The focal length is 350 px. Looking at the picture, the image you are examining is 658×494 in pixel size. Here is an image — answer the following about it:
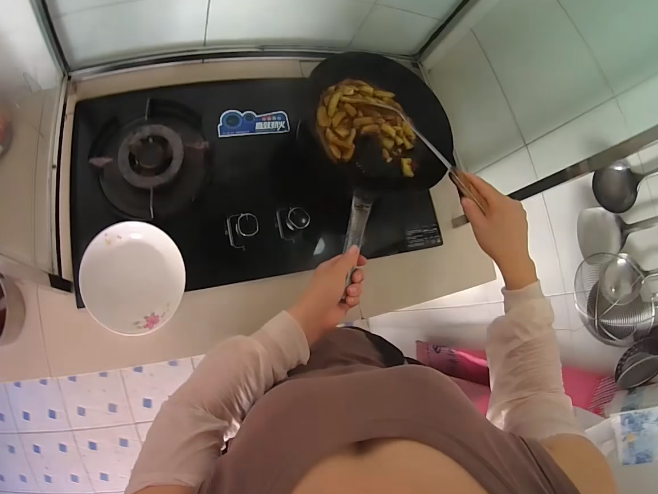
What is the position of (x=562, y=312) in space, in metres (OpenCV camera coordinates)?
(0.504, 0.135, 0.623)

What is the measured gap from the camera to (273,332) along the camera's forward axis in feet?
1.386

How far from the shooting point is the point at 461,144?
805 mm

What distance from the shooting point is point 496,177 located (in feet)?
2.434

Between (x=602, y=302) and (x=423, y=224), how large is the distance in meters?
0.406

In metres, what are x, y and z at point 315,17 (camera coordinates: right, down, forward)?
(-0.023, -0.478, 0.619)

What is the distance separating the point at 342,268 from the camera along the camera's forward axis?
48.0cm

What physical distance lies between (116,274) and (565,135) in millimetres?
899

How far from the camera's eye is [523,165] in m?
0.678

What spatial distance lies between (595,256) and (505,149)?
12.94 inches

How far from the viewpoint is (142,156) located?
544 mm

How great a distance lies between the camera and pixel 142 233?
1.676 ft

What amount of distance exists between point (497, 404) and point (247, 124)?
0.644 metres

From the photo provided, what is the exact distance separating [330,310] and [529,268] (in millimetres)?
270

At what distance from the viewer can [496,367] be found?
419mm

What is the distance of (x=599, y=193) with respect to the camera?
1.557ft

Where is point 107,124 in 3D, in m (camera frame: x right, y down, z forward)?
(-0.411, -0.235, 0.533)
